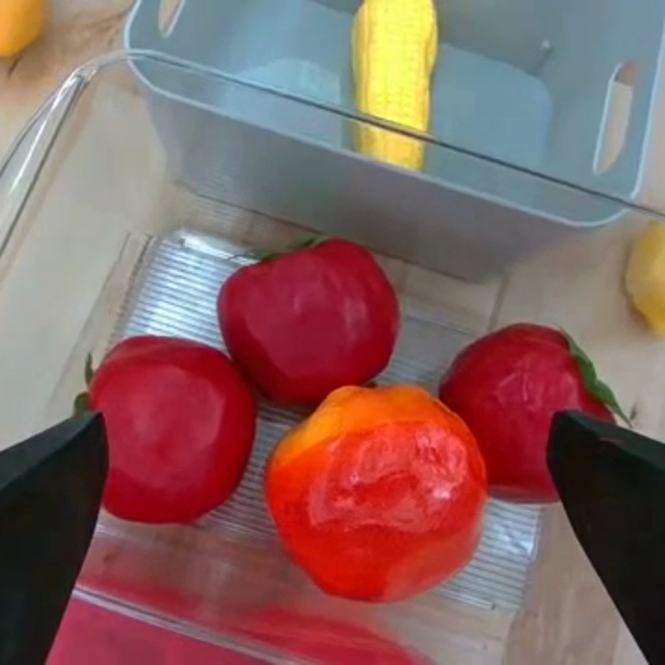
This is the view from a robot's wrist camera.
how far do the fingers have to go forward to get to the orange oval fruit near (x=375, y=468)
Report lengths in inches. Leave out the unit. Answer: 2.5
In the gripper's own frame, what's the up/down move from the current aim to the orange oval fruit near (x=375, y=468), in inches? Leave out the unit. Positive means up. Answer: -1.8
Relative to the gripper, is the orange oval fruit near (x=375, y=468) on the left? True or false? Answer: false
